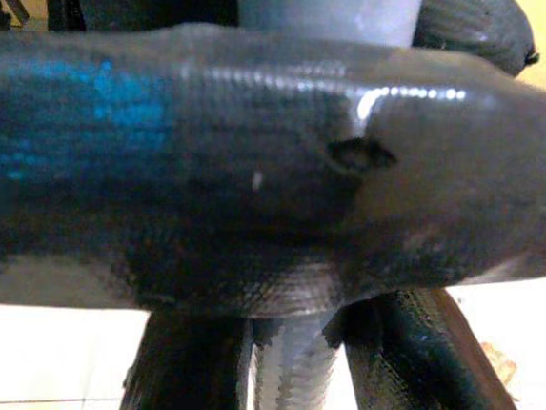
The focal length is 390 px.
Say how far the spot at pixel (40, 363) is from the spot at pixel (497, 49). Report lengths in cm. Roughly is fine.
91
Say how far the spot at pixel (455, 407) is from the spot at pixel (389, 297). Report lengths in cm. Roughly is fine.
2
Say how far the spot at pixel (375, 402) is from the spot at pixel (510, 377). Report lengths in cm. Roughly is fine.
92
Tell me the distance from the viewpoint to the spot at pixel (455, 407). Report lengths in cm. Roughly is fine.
6
